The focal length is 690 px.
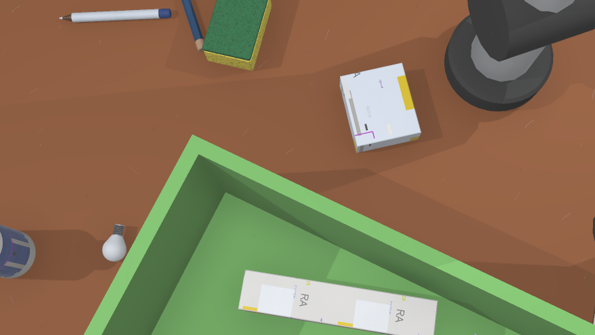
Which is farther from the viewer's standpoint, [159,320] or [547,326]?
[159,320]

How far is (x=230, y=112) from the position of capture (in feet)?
2.583

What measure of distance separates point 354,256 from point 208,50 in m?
0.280

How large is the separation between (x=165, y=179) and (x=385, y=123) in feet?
0.832

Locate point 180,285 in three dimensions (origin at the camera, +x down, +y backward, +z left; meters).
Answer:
(0.127, -0.740, 0.127)

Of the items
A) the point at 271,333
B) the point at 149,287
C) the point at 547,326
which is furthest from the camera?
the point at 271,333

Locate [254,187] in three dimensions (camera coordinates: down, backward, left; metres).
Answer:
(0.018, -0.628, 0.040)

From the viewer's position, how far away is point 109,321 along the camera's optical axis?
57.3cm

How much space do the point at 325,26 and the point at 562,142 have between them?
30.1cm

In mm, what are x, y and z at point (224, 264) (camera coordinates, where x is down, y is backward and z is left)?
(106, -744, 80)

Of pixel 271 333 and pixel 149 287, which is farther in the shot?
pixel 271 333

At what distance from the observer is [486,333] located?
2.350ft

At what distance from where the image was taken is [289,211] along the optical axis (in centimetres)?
67.0

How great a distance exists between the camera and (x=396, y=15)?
80.7 centimetres

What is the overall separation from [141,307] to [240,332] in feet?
0.411

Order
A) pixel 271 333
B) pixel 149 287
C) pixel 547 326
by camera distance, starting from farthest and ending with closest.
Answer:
pixel 271 333 > pixel 149 287 > pixel 547 326

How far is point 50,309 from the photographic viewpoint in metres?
0.743

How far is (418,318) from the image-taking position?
25.31 inches

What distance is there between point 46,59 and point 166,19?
0.490ft

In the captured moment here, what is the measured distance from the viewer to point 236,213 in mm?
757

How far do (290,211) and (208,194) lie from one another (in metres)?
0.092

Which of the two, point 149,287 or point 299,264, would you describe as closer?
point 149,287

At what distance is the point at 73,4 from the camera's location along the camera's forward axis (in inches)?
32.57
